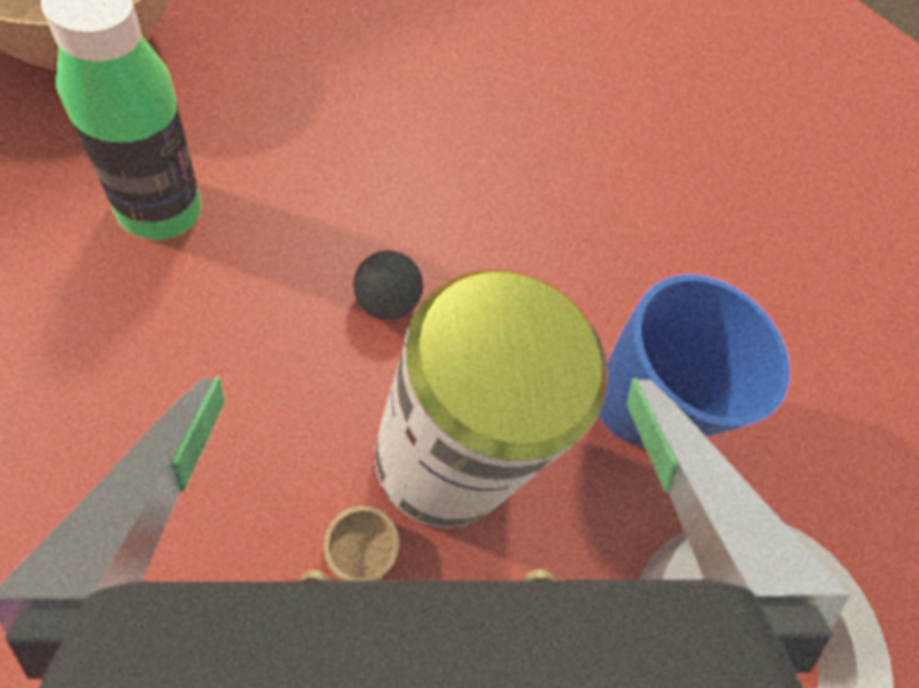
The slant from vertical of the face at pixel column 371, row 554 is 90 degrees.
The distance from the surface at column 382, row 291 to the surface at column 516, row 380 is 12.7 cm.
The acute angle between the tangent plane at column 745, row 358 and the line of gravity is 9 degrees.
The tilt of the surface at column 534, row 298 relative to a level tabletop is 0 degrees.
